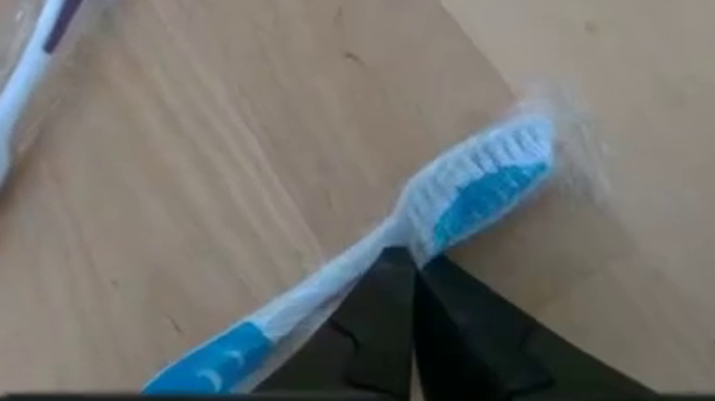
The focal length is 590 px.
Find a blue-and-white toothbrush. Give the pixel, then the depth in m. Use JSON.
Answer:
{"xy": [466, 195], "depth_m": 0.105}

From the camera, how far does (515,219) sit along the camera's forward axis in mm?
108

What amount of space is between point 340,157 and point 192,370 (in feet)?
0.163

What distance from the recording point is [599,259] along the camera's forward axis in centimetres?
10.4

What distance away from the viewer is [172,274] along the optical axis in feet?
0.409

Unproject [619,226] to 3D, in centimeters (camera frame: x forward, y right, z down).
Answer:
(10.4, 4.6, 0.5)

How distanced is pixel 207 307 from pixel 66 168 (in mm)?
50

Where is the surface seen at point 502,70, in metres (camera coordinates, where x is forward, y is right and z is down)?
(0.113, 0.028, -0.025)

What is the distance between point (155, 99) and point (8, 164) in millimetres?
40

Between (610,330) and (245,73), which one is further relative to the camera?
(245,73)

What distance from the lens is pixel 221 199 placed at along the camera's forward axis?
0.408ft

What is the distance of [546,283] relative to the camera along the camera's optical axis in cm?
10.5

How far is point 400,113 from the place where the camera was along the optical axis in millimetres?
117

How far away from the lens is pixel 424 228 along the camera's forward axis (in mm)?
106

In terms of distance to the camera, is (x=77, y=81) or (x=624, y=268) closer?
(x=624, y=268)

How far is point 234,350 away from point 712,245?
0.086 m

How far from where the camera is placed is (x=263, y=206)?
12.2 cm
